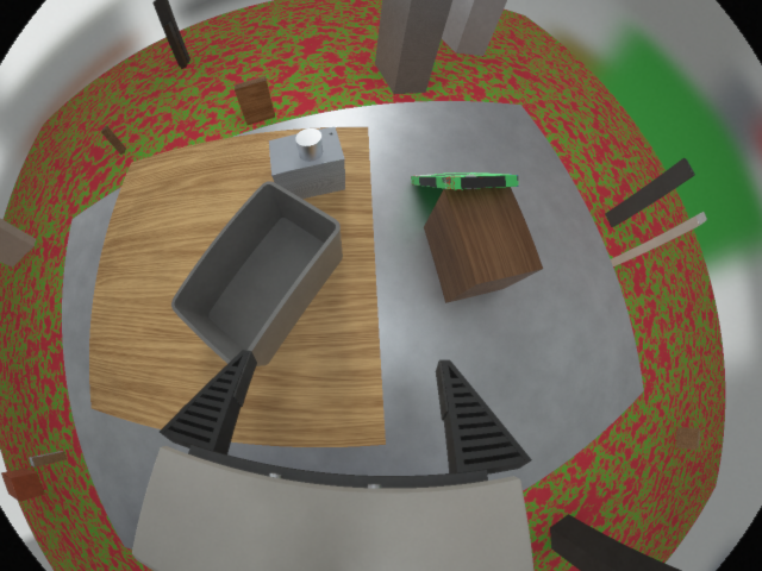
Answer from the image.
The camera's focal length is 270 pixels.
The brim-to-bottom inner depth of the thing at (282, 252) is 7.3 cm.
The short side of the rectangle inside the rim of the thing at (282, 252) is 9.2 cm.
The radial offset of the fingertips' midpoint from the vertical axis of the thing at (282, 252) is 12.2 cm.
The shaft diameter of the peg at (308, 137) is 2.8 cm.
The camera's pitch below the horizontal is 74 degrees.
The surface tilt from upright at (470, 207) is 90 degrees.
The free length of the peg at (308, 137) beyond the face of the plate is 2.6 cm.
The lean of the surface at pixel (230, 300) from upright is 90 degrees.
